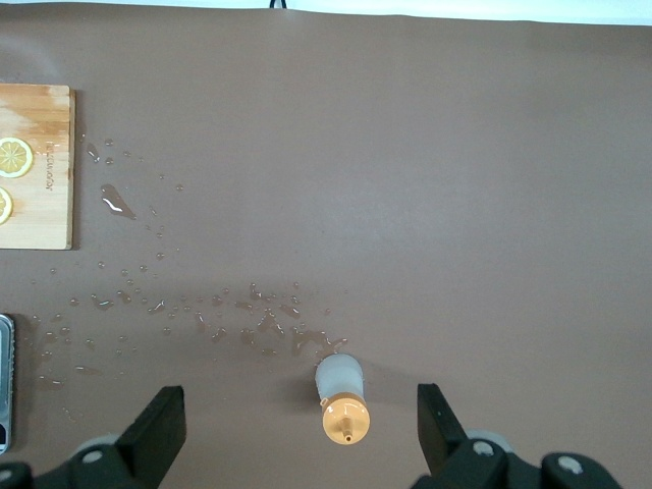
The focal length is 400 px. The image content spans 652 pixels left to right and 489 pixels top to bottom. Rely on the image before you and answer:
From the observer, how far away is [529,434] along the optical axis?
605 mm

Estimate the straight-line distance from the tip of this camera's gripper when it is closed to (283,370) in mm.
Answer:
454

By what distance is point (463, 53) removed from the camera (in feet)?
1.98

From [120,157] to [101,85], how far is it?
0.371 feet

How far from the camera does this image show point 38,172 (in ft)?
1.86

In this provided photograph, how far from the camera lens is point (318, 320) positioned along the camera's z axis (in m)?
0.60

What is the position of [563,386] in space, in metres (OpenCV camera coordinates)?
(0.365, 0.218, 0.606)

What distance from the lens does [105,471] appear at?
0.319 feet

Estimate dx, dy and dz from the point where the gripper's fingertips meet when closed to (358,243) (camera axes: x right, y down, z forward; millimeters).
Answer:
(56, -63, 435)

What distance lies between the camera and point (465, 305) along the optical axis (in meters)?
0.60

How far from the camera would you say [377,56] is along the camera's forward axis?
0.60 metres

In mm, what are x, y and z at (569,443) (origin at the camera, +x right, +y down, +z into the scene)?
(375, 307, 606)

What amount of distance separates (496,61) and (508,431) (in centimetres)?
57.2

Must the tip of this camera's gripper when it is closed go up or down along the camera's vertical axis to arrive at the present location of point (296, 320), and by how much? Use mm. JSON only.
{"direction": "down", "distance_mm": 52}

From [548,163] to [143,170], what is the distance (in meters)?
0.62

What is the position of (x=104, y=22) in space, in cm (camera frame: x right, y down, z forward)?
(-33.8, -33.7, 58.8)

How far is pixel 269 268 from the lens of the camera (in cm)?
59.5

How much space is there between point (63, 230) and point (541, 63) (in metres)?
0.76

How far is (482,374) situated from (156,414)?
578 millimetres

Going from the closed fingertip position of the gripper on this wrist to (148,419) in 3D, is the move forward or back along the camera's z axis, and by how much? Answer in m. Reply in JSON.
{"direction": "back", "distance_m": 0.042}

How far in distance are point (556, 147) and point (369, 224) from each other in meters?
0.32

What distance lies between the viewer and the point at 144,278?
23.22 inches
